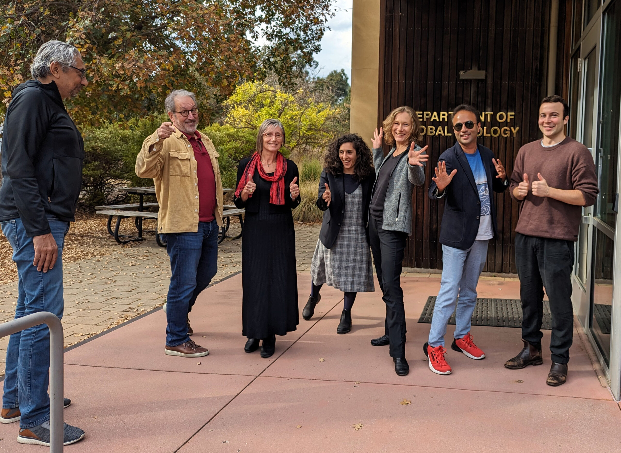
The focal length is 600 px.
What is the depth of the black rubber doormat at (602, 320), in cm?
425.0
